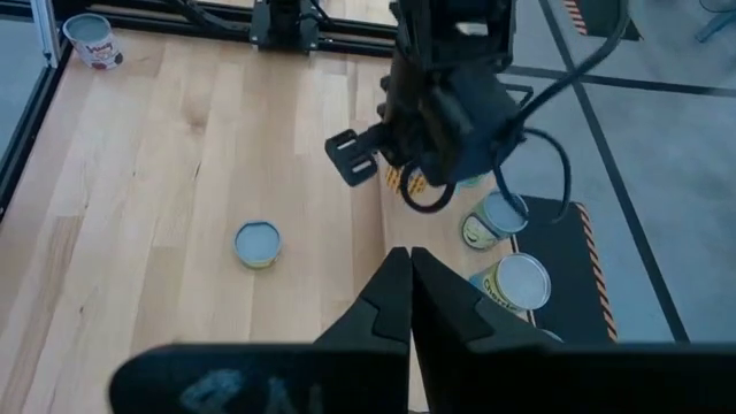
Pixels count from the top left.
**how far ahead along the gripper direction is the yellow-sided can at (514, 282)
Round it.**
around 0.28 metres

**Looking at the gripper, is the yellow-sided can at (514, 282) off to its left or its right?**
right

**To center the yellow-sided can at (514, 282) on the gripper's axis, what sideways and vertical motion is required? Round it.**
right 0.16 metres and down 0.18 metres

